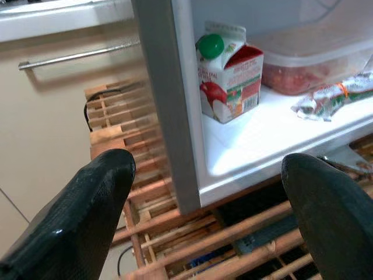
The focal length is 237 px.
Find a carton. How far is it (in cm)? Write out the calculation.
Pixel: (228, 82)
Edges: (229, 25), (229, 121)
Apparent size = 121 - 25 = 96 px
Real size ≈ 11.2 cm
Distance from the camera = focal length * real size / apparent size = 237 * 11.2 / 96 = 27.6 cm
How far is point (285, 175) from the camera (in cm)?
9.8
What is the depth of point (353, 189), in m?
0.066
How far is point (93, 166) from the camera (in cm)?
7.7
